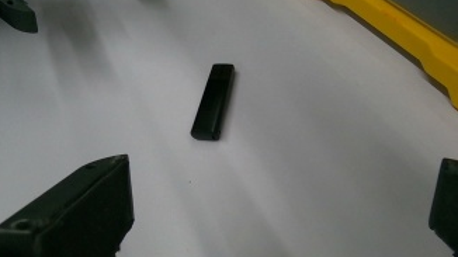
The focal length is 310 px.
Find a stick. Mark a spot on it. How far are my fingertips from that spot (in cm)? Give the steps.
Where the fingertips would meet: pixel (273, 159), depth ≈ 11.2 cm
Stick: pixel (212, 101), depth ≈ 20.2 cm
Forward = object depth − fingertip depth = 20.2 − 11.2 = 9.0 cm
Right of the fingertips ≈ -3.3 cm
Down from the fingertips ≈ -3.3 cm
Total distance = √(forward² + right² + down²) = √(9.0² + (-3.3)² + (-3.3)²) = 10.1 cm
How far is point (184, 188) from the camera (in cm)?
18.0
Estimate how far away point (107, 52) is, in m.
0.257
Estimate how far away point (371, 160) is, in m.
0.175
